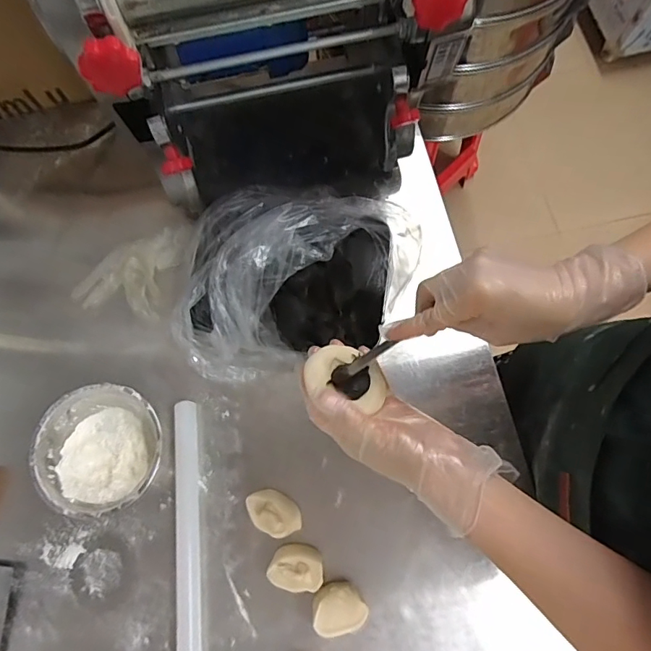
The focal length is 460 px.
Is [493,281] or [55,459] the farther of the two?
[55,459]

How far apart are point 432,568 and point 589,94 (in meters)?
1.650

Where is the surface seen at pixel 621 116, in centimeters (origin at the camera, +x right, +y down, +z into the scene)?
(99.4, -70.0, 154.3)

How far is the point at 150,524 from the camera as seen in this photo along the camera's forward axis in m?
0.557

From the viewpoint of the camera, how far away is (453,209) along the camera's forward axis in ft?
4.725

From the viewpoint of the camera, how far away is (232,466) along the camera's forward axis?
0.576 metres

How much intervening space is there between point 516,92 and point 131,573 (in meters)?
1.036

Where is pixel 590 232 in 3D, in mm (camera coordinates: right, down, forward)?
(830, -291, 1440)

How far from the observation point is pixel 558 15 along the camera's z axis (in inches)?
29.55

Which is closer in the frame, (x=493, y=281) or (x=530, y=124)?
(x=493, y=281)

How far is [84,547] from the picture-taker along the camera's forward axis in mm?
549

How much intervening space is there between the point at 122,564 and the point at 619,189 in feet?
5.454

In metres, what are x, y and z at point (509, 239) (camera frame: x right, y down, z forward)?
(0.578, -0.269, 1.444)

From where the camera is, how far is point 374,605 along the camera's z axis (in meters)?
0.526

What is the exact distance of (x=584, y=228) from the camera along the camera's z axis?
1.451m

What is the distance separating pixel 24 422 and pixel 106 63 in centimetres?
58.2

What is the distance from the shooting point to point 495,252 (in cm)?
143.3

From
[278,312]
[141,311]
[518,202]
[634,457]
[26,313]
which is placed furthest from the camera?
[518,202]

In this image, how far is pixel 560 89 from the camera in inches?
60.38

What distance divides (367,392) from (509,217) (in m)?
1.250

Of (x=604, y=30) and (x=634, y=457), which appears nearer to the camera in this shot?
(x=634, y=457)

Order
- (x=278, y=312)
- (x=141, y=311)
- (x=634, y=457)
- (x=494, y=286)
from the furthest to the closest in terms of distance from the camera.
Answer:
(x=141, y=311)
(x=278, y=312)
(x=634, y=457)
(x=494, y=286)

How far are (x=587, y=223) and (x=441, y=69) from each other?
119.5 centimetres
